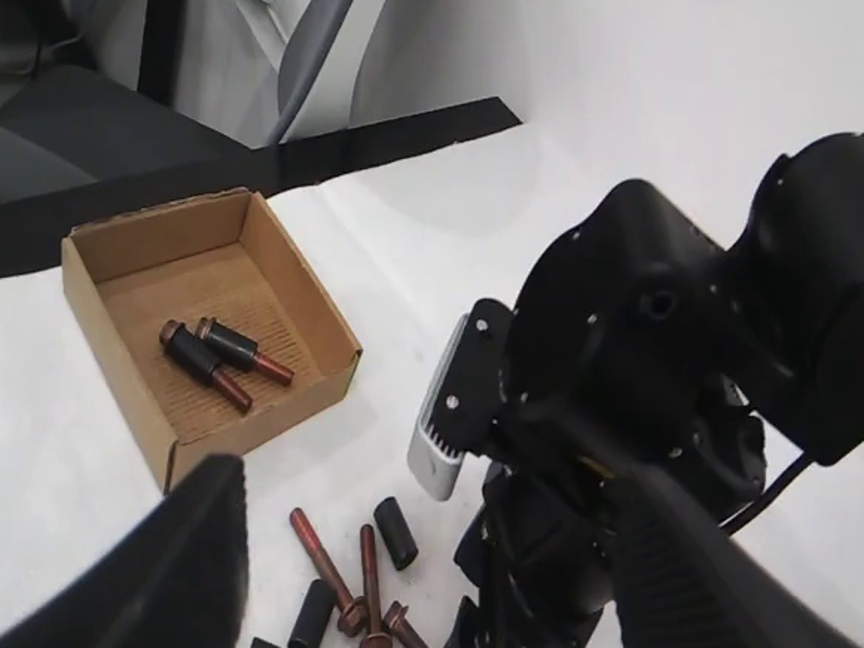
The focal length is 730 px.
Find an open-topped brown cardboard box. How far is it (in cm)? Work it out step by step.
Pixel: (150, 248)
Endpoints: (155, 209), (270, 439)
Span in the image = sqrt((270 - 155)^2 + (439 - 209)^2) = 257 px
Real span ≈ 16.3 cm
Distance from the camera = focal length * real span / span in the image = 730 * 16.3 / 257 = 46.3 cm
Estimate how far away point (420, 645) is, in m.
0.38
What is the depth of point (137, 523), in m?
0.10
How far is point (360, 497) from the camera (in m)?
0.44
